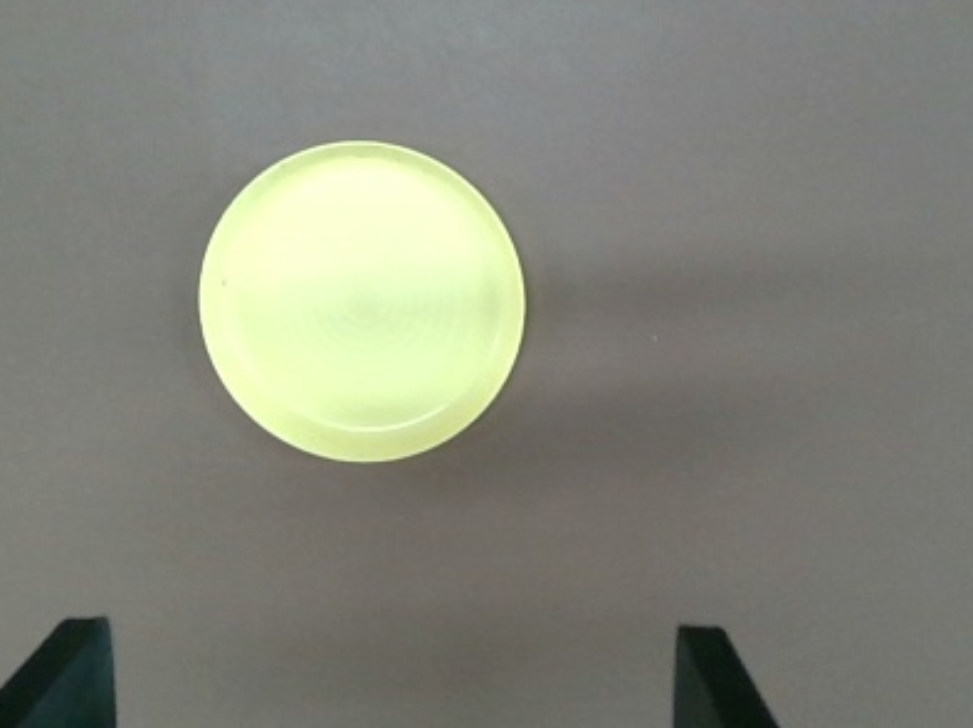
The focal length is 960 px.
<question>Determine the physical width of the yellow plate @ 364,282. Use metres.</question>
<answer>The yellow plate @ 364,282: about 0.187 m.</answer>
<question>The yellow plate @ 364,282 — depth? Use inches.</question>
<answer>The camera is 21.8 in from the yellow plate @ 364,282.</answer>
